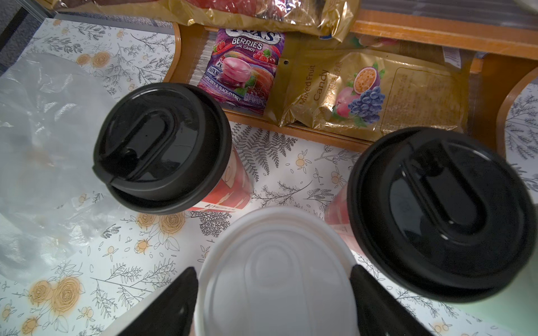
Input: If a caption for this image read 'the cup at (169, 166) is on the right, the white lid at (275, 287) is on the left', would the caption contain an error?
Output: Yes.
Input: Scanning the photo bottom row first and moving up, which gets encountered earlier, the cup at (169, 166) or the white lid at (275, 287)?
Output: The white lid.
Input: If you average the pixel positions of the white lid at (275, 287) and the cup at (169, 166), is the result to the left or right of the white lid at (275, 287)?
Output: Left.
